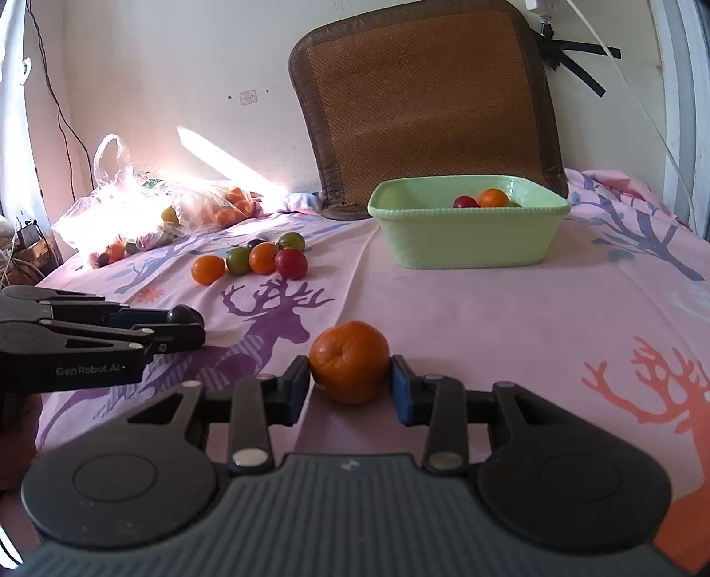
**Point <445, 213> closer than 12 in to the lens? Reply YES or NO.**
YES

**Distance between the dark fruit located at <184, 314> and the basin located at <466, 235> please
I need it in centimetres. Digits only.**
21.0

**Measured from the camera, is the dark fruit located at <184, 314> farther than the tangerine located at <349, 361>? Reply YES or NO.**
YES

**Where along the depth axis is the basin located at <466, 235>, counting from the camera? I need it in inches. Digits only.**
9.4

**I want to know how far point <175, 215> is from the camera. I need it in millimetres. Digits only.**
502

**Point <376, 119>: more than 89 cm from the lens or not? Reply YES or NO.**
NO

